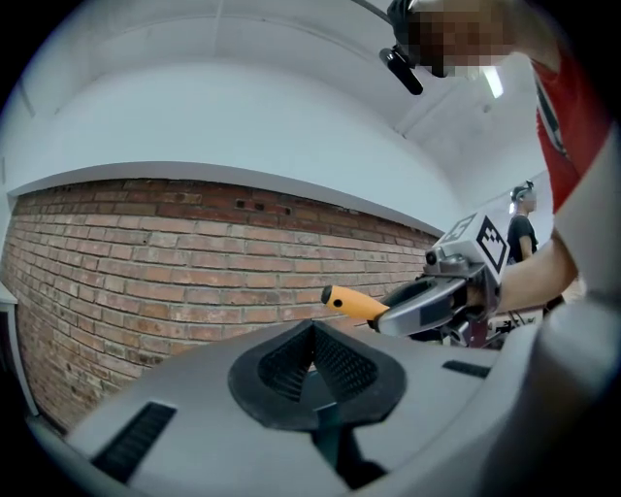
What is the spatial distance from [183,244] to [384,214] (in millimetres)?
943

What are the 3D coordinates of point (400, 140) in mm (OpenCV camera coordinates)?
(1048, -1267, 1323)

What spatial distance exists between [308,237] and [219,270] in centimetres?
36.8

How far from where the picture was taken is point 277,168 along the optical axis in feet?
1.61

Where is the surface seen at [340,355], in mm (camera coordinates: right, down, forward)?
(17, 61, 72)

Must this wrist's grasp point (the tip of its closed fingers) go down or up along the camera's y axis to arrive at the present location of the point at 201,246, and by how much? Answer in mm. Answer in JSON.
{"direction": "up", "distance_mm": 62}

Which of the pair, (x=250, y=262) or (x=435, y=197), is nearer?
(x=250, y=262)

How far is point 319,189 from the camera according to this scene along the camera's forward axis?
573 mm

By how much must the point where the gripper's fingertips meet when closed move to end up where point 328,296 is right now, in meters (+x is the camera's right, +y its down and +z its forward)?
(0.010, -0.005, 0.034)

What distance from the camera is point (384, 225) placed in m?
0.87

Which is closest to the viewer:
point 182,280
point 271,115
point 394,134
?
point 182,280

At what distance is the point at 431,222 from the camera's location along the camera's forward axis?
934mm

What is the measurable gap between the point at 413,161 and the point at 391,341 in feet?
6.17

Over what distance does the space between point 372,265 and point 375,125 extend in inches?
55.87

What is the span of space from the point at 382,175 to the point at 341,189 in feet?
1.43

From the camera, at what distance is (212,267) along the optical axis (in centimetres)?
44.3

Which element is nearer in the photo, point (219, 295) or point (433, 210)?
point (219, 295)

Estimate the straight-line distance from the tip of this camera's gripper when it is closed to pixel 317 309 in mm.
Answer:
479

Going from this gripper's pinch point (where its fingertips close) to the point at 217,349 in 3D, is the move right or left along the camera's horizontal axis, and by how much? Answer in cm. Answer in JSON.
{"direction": "left", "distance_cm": 5.4}

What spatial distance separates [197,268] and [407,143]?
2362mm

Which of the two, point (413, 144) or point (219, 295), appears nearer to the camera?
point (219, 295)

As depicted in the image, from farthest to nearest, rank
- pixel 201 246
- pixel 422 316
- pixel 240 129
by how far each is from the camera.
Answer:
pixel 240 129 > pixel 201 246 > pixel 422 316

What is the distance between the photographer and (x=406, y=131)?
1404 millimetres

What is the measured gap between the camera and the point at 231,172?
1.463 feet

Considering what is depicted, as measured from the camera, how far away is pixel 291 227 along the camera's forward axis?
1.995ft

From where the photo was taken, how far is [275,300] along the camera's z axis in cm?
49.7

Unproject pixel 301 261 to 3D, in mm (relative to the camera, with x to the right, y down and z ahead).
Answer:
(-36, 52, 583)
